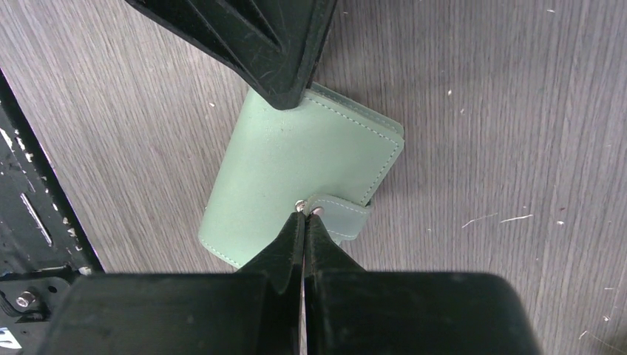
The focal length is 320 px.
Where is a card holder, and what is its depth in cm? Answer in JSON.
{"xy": [312, 153], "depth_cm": 14.5}
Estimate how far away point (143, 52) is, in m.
0.157
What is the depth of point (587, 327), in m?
0.210
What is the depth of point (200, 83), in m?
0.161
